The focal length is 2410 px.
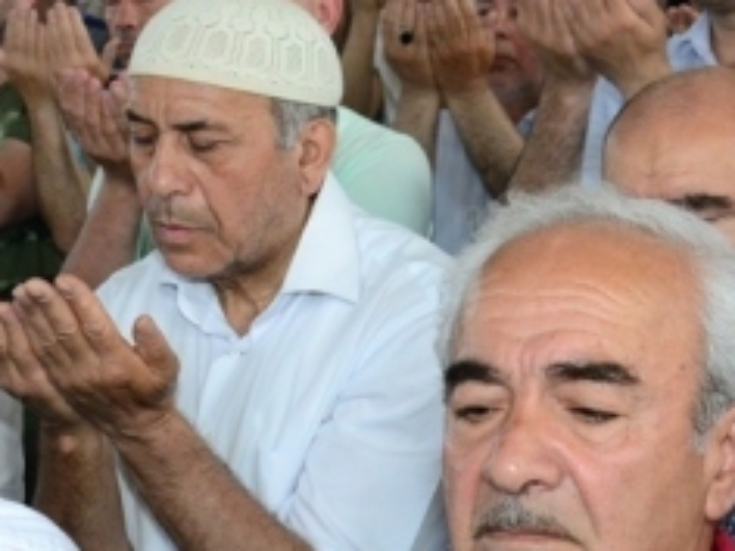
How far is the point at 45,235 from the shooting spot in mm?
4287

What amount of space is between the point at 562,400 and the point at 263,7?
141cm

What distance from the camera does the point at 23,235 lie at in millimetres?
4258

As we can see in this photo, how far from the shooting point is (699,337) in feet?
5.73

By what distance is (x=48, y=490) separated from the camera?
2.71 meters

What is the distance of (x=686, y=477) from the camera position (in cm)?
172

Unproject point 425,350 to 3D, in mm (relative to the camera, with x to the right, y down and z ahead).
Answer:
(64, 83, 2691)

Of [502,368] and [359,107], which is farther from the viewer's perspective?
[359,107]

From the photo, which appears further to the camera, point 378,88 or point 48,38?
point 378,88

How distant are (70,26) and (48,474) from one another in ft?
5.06

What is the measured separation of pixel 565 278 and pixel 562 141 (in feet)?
5.95

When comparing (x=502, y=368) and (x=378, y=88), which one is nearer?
(x=502, y=368)

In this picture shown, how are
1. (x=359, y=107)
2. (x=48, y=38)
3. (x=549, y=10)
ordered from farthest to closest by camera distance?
1. (x=359, y=107)
2. (x=48, y=38)
3. (x=549, y=10)

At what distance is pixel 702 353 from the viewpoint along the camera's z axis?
1.74m

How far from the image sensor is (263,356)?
2.80 meters

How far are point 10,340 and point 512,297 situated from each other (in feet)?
2.74

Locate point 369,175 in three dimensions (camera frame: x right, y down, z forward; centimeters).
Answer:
(0, -15, 361)

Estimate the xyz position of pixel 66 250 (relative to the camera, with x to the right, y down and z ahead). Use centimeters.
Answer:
(-52, -4, 419)

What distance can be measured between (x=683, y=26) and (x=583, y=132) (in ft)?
5.12

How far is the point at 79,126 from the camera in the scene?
3820 millimetres

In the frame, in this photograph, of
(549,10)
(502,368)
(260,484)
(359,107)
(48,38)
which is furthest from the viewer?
(359,107)

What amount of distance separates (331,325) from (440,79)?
1268mm

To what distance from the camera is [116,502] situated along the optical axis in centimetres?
272
